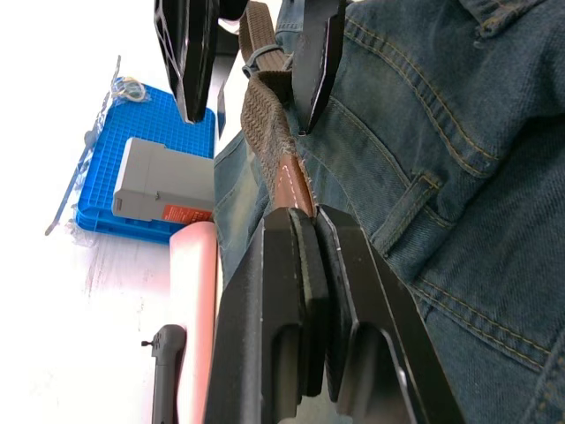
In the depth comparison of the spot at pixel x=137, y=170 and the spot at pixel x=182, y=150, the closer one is the spot at pixel x=137, y=170.
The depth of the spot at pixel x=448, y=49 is 18.3 centimetres.
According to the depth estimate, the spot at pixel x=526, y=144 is 14.3 centimetres from the camera.
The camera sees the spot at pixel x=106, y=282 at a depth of 58.1 centimetres.
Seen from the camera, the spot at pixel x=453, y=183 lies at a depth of 16.6 centimetres.
